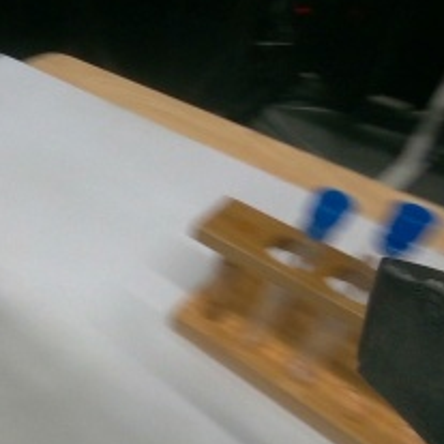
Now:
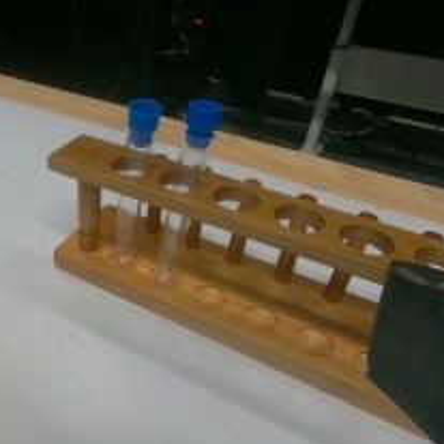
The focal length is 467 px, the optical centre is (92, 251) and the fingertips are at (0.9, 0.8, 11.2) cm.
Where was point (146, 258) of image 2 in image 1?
[282, 342]
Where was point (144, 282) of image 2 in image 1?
[276, 370]
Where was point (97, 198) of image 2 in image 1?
[238, 271]
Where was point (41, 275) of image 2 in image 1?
[154, 337]
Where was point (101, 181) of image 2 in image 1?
[252, 263]
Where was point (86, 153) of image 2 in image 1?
[239, 227]
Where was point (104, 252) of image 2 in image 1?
[230, 324]
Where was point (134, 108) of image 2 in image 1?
[323, 204]
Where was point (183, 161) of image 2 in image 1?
[366, 263]
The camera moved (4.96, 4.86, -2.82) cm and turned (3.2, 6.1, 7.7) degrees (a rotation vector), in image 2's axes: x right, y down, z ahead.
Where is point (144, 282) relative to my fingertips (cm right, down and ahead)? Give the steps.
Match in image 1: (276, 370)
Lens distortion: small
With the camera's turn undone = (276, 370) rotated by (-3.2, -6.1, -7.7) degrees = (238, 371)
Parallax in x = 238 - 144 = 94 px
Pixels from centre = 238 - 92 = 146 px
Depth = (focal length · move right - pixels from centre · move ahead) / parallax = (467 · 4.96 - 146 · (-2.82)) / 94 = (2316.32 - (-411.72)) / 94 = 2728.04 / 94 = 29.0 cm
Right of the camera = (x - centre x) · depth / focal length = (144 - 92) · 29.0 / 467 = 3.2 cm
Down from the camera = (y - centre y) · depth / focal length = (282 - 251) · 29.0 / 467 = 1.9 cm
Offset = (right, down, depth) - fingertips = (3.2, 1.9, 29.0) - (0.9, 0.8, 11.2) = (2.3, 1.1, 17.8) cm
Between the fingers? no
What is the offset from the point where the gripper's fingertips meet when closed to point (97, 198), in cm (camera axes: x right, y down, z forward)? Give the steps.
Match in image 1: (238, 271)
Lens distortion: small
With the camera's turn undone = (238, 271) rotated by (-3.2, -6.1, -7.7) degrees = (188, 280)
Parallax in x = 188 - 97 = 91 px
Pixels from centre = 188 - 92 = 96 px
Depth = (focal length · move right - pixels from centre · move ahead) / parallax = (467 · 4.96 - 96 · (-2.82)) / 91 = (2316.32 - (-270.72)) / 91 = 2587.04 / 91 = 28.4 cm
Right of the camera = (x - centre x) · depth / focal length = (97 - 92) · 28.4 / 467 = 0.3 cm
Down from the camera = (y - centre y) · depth / focal length = (198 - 251) · 28.4 / 467 = -3.2 cm
Offset = (right, down, depth) - fingertips = (0.3, -3.2, 28.4) - (0.9, 0.8, 11.2) = (-0.6, -4.0, 17.2) cm
Between the fingers? no
